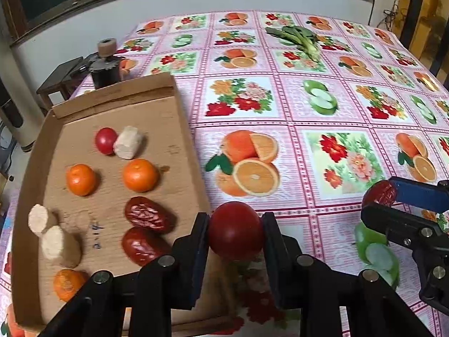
In terms of width, is the dark red round fruit @ (234, 228) larger than 2in?
no

Is the cardboard tray @ (147, 102) supposed to come closer to the camera or go farther from the camera to get to the dark red round fruit @ (234, 228)?
closer

Identify the direction, left or right, in which the cardboard tray @ (147, 102) must move to be horizontally centred in the picture.
right

With the cardboard tray @ (147, 102) as the destination, does the pale cylindrical chunk @ (59, 246) travel closer to the camera or farther from the camera?
farther

